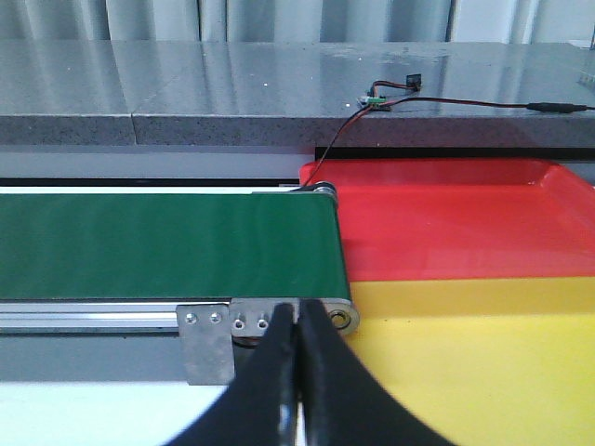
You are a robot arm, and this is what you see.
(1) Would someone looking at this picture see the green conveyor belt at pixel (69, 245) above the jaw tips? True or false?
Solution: true
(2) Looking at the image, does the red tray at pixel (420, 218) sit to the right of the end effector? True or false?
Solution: true
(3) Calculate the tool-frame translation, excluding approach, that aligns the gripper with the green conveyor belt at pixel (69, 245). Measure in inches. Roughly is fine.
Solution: 7 in to the left, 3 in down
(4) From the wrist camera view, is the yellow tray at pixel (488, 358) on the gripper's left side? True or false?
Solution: false
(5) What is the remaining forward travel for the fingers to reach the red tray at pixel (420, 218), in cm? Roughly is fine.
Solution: ~38 cm
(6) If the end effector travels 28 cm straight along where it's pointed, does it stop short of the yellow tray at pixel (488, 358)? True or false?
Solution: false
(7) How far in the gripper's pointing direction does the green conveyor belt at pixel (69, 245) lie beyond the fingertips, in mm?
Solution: ~212 mm
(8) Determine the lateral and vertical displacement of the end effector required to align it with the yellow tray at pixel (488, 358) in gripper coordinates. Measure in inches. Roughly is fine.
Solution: 5 in to the right, 6 in down
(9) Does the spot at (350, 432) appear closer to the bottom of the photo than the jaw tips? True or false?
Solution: true
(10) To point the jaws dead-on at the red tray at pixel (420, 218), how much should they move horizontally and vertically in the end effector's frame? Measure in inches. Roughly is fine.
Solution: 5 in to the right, 5 in down
